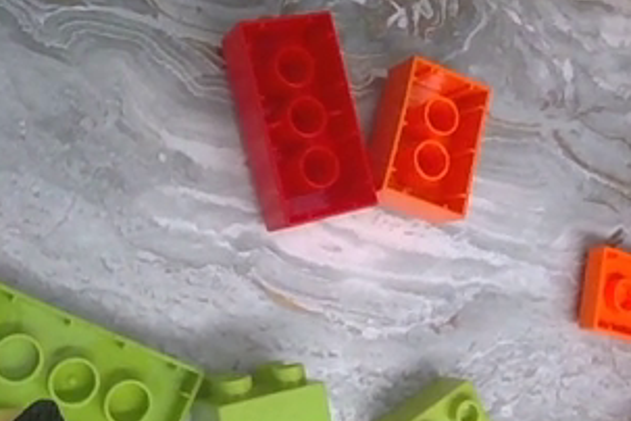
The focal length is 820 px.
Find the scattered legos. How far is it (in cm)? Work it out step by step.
Location: (300, 117)
Edges: (271, 18), (324, 217)
Span in the image = sqrt((324 - 271)^2 + (217 - 18)^2) = 206 px
True span: about 6.3 cm
Depth = focal length * true span / span in the image = 820 * 6.3 / 206 = 25.1 cm
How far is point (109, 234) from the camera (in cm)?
24.0
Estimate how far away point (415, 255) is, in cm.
28.6
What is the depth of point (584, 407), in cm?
30.8
